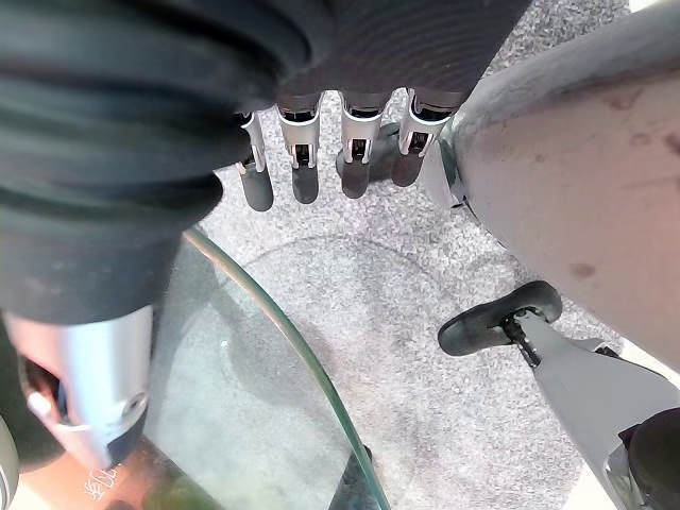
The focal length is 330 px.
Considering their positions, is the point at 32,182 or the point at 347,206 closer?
the point at 32,182

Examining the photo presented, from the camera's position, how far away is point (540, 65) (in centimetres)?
8.1

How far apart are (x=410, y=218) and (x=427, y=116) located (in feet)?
1.434

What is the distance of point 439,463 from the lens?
28.00 inches

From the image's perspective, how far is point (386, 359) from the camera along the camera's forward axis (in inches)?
25.35

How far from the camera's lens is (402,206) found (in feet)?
1.761

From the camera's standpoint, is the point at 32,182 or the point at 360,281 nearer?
the point at 32,182

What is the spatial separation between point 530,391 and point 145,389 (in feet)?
2.345

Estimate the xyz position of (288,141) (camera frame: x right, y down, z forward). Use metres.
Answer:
(-0.015, -0.056, 0.145)

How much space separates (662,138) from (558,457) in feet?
2.754

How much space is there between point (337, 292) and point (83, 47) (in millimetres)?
581

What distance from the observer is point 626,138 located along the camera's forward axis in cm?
4.2

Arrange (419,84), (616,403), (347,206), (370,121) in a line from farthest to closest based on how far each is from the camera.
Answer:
(347,206) > (616,403) > (370,121) > (419,84)

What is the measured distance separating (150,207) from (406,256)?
1.779 feet

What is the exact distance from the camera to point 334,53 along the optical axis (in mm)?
65

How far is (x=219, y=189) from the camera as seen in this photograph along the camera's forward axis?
63mm

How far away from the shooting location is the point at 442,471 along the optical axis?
717 millimetres

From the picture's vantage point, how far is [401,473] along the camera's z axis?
29.14 inches

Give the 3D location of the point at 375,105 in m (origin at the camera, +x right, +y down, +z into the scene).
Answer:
(0.017, -0.055, 0.113)

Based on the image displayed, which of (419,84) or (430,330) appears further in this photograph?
(430,330)

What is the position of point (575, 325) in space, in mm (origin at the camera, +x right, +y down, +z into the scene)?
(426, 91, 574)

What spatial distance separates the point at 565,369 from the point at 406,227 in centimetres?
28.4

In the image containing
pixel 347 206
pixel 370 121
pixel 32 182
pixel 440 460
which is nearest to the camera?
pixel 32 182
